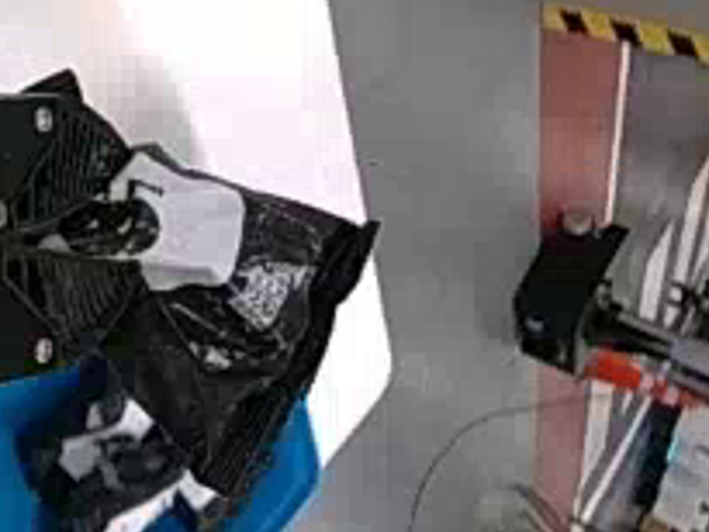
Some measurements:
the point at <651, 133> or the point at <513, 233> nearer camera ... point at <513, 233>
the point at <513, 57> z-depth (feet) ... 8.3
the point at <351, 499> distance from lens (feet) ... 9.0
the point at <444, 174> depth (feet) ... 7.9
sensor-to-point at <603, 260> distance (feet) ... 10.6
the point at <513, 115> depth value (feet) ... 8.9
